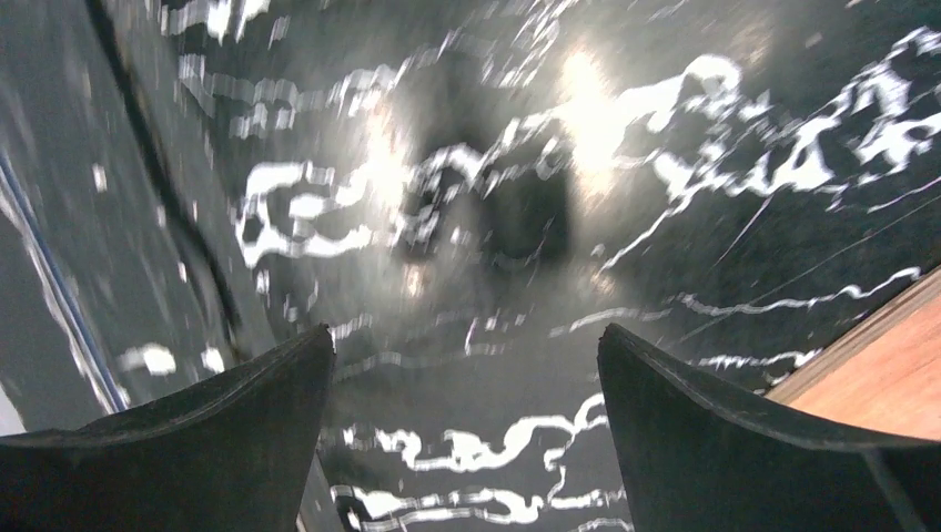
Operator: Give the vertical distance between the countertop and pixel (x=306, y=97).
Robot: About 0.000 m
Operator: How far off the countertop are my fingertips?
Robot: About 0.068 m
